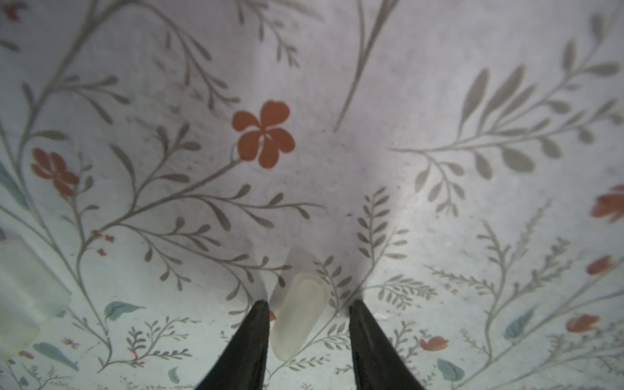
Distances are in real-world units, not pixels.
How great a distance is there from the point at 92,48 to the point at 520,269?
0.146 m

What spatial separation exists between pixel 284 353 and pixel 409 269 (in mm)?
80

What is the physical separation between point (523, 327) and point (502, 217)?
60mm

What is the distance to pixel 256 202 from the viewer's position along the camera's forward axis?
0.074 metres

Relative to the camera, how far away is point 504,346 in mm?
99

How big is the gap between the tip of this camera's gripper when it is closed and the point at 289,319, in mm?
12

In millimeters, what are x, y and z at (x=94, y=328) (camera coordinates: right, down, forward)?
(-121, 73, 122)

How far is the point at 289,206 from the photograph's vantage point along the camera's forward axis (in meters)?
0.073

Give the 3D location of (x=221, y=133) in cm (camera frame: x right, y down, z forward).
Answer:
(-2.6, -1.5, 6.3)

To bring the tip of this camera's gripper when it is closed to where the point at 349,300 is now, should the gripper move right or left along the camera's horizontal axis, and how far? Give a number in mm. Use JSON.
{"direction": "right", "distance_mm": 18}

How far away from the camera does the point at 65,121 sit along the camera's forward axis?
0.066 metres

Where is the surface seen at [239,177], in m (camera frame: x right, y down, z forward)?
(-0.023, -0.004, 0.070)

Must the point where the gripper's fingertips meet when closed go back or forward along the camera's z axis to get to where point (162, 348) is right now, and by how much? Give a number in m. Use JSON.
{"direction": "forward", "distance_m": 0.032}

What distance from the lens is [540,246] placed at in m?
0.072

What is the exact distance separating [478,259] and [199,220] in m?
0.101

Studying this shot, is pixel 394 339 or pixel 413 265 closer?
pixel 413 265

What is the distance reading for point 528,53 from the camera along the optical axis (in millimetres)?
49

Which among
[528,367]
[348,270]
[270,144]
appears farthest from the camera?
[528,367]

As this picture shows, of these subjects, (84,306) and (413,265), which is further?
(84,306)

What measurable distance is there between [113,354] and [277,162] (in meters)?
0.169

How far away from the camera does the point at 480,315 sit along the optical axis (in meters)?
0.091

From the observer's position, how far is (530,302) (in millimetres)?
85

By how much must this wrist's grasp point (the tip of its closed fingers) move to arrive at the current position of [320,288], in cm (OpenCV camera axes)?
(0.5, -1.2, -0.4)

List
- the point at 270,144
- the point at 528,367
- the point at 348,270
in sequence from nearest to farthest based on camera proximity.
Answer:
the point at 270,144
the point at 348,270
the point at 528,367

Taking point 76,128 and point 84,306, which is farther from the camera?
point 84,306

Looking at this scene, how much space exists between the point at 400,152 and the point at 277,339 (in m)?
0.103

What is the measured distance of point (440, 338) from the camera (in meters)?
0.100
